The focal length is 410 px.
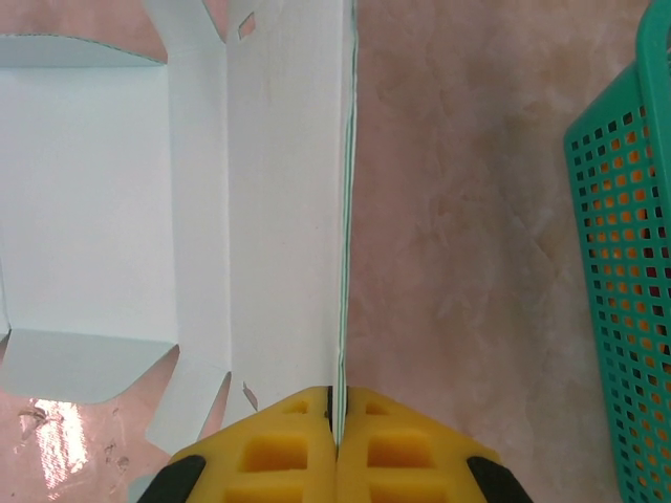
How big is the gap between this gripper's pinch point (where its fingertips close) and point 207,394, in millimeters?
116

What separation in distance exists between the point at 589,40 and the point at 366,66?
17.5cm

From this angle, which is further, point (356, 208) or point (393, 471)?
point (356, 208)

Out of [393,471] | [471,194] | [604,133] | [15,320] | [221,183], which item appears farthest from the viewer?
[471,194]

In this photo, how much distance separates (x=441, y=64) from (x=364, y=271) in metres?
0.154

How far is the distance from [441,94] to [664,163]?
5.56 inches

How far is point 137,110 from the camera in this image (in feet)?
0.656

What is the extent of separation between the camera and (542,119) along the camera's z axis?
296 millimetres

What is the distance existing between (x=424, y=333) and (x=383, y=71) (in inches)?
7.02

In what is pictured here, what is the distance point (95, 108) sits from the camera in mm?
199

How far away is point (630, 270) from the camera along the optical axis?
9.37 inches

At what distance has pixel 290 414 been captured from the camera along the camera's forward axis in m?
0.077

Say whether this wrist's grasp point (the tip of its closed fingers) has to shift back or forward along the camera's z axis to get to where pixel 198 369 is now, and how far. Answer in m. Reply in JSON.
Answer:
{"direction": "forward", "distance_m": 0.108}

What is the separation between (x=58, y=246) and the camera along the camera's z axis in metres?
0.208

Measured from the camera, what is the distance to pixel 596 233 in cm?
26.9

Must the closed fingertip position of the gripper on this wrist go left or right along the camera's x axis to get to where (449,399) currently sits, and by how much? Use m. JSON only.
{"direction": "right", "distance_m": 0.076}

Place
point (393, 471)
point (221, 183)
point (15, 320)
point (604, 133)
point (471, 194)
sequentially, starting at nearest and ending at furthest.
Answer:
point (393, 471) < point (221, 183) < point (15, 320) < point (604, 133) < point (471, 194)

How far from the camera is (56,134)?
0.659 feet

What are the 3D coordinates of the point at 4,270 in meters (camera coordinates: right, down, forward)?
(-0.173, 0.008, 0.213)

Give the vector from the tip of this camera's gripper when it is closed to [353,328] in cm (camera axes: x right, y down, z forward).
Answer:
(1.1, 1.2, 17.5)

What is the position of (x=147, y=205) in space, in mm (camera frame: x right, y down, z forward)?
(-94, -25, 205)

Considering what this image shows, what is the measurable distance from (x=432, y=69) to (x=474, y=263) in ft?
0.449

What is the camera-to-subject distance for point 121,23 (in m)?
0.250

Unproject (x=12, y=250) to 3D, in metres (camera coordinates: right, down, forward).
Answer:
(-0.168, -0.003, 0.211)

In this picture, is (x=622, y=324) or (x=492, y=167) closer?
(x=622, y=324)

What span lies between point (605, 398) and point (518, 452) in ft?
0.241

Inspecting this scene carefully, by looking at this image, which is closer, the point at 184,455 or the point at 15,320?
the point at 184,455
